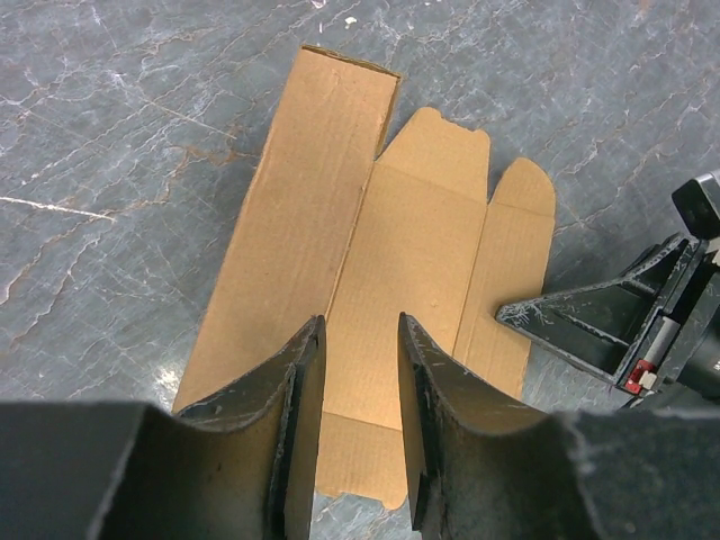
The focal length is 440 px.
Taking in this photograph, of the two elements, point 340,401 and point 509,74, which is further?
point 509,74

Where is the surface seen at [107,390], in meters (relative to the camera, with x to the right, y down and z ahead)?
(-0.150, 0.069, 0.252)

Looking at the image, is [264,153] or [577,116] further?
[577,116]

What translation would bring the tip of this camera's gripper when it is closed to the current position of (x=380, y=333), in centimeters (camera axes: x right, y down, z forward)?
(1.1, 2.2, 14.4)

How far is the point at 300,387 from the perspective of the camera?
0.299 feet

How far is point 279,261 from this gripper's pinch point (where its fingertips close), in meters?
0.058

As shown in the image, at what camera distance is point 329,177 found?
0.648ft

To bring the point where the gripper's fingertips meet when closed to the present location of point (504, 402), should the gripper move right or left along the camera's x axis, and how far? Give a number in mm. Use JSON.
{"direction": "right", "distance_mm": 27}

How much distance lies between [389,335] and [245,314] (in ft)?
0.428

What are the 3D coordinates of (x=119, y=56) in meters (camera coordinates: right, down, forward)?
(-0.155, -0.134, 0.273)

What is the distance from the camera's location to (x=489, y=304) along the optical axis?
313 mm

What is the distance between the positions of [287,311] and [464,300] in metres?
0.160

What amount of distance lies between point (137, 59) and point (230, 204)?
10.8 cm

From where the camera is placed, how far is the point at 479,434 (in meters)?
0.045

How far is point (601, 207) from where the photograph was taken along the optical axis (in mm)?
351

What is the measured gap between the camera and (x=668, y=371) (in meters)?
0.246

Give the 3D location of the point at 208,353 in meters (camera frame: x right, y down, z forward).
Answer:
(-0.065, 0.034, 0.180)

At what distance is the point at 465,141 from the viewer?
318 mm

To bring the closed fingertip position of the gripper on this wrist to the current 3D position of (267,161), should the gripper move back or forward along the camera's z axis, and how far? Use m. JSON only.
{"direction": "forward", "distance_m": 0.049}

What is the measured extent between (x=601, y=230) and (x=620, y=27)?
0.183 m

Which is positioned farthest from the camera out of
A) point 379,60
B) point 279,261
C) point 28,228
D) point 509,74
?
point 509,74

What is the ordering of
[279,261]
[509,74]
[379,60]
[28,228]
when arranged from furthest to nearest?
[509,74] > [379,60] > [28,228] > [279,261]

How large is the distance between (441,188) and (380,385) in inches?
5.64

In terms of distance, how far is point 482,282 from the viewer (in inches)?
12.36

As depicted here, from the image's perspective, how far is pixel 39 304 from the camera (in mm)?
248

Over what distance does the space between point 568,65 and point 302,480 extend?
38.4 cm

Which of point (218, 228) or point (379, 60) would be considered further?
point (379, 60)
